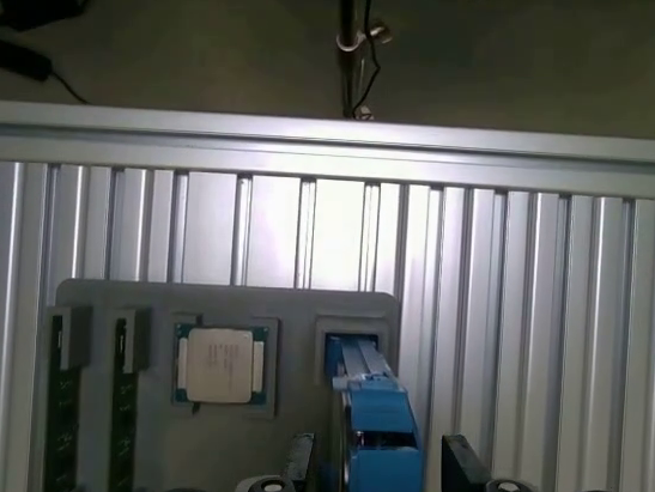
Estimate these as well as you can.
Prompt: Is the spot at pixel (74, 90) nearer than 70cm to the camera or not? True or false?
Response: False

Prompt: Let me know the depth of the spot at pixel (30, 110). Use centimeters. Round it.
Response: 30cm

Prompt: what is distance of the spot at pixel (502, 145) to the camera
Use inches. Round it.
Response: 11in

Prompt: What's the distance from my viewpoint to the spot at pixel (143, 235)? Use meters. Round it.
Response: 0.29m

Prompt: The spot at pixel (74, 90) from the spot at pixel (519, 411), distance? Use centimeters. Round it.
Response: 122cm

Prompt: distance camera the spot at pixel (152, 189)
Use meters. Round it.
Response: 0.29m

